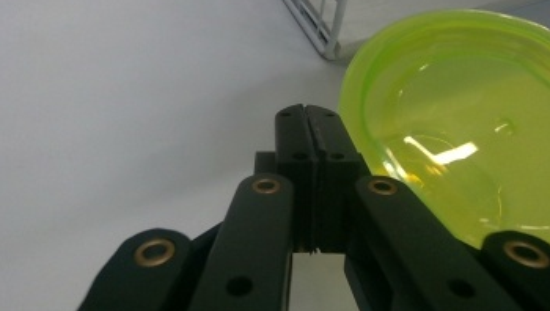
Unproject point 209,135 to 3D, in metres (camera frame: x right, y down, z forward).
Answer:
(-0.033, -0.010, 0.172)

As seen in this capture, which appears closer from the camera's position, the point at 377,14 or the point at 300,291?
the point at 300,291

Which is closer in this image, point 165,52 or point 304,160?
point 304,160

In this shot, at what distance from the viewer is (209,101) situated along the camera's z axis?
0.182 metres

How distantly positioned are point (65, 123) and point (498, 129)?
0.216 m

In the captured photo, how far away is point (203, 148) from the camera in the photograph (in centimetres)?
16.9

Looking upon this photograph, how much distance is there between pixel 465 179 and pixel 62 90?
0.685 ft

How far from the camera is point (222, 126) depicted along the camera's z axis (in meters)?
0.175

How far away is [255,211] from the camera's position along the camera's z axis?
0.235 ft

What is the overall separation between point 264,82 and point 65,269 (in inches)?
5.00

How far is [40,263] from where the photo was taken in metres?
0.142

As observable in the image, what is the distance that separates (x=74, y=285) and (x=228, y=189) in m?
0.072

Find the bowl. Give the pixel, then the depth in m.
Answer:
(489, 135), 0.164 m

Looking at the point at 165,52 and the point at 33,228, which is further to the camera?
the point at 165,52

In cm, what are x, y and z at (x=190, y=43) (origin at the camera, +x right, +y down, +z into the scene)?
(-5.0, -6.6, 20.0)

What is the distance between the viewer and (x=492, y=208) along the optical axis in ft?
0.499

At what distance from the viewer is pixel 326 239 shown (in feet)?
0.289

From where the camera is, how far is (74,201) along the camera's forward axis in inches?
6.07
